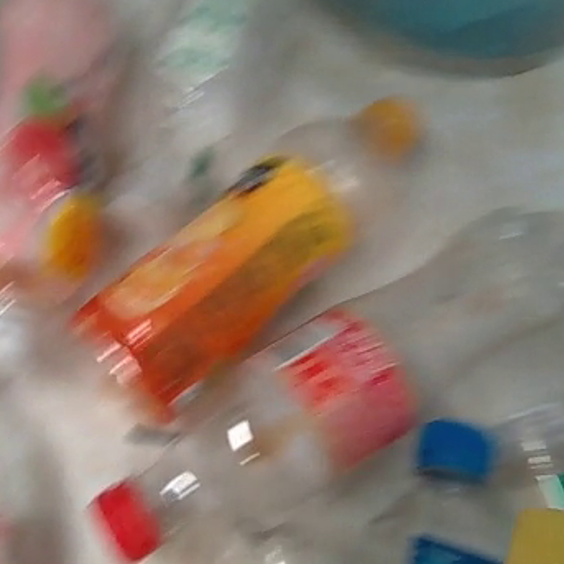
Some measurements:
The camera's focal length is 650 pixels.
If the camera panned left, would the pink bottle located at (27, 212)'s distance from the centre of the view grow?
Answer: No.
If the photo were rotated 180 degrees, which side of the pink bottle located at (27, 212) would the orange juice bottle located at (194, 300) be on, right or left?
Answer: Left.
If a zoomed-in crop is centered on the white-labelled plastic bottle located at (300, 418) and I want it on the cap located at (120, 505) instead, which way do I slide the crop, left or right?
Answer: Left.
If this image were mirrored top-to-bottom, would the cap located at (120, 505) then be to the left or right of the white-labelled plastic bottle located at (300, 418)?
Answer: Left.
